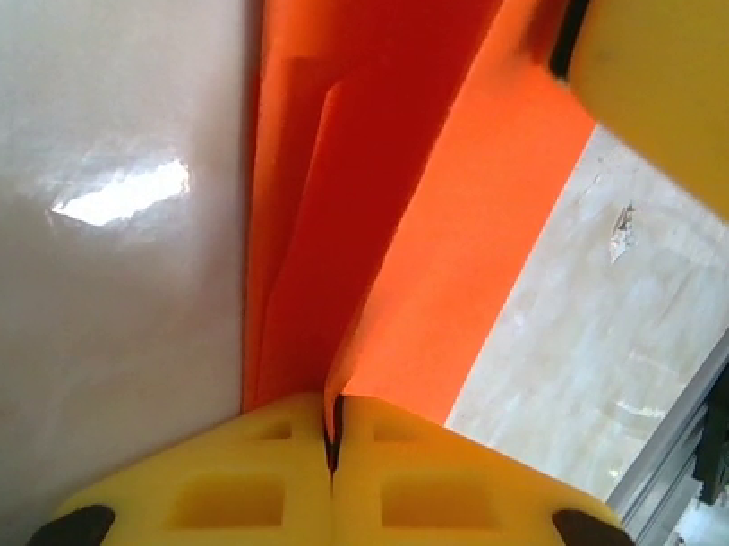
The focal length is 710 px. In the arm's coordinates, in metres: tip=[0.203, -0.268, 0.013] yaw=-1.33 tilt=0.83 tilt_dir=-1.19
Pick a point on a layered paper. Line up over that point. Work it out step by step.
Layered paper: at (393, 45)
Going straight down, the gripper lands at: (315, 422)
Gap right in the picture: about 0.004 m
Gap up in the picture: about 0.051 m
Picture right, in the arm's axes = (cos(yaw), sin(yaw)) = (cos(-1.33), sin(-1.33)) = (0.238, -0.971)
Picture up, in the arm's axes = (-sin(yaw), cos(yaw)) = (0.971, 0.238)
Move = gap right * picture right + gap up * picture up = 0.004 * (0.238, -0.971) + 0.051 * (0.971, 0.238) = (0.050, 0.008) m
Goal = tip + move = (0.203, -0.268) + (0.050, 0.008) = (0.253, -0.260) m
Distance to move = sqrt(0.050^2 + 0.008^2) = 0.051 m
Lined up before moving (within 0.02 m)? 0.051 >= 0.02, so no
